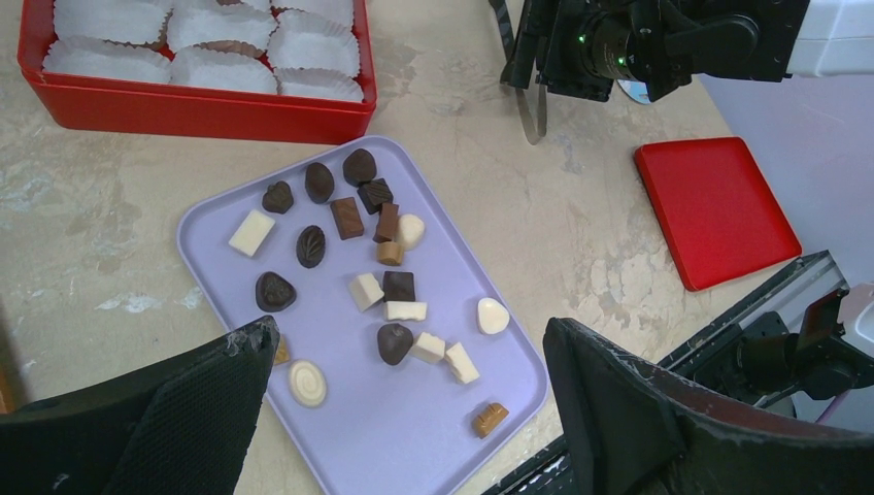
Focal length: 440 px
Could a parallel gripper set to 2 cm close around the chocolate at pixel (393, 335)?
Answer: No
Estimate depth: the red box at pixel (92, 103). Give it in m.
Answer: 0.321 m
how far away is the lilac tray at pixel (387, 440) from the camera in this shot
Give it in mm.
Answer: 359 mm
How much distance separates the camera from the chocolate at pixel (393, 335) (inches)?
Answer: 14.4 in
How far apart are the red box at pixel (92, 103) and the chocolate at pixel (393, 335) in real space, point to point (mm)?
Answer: 283 mm
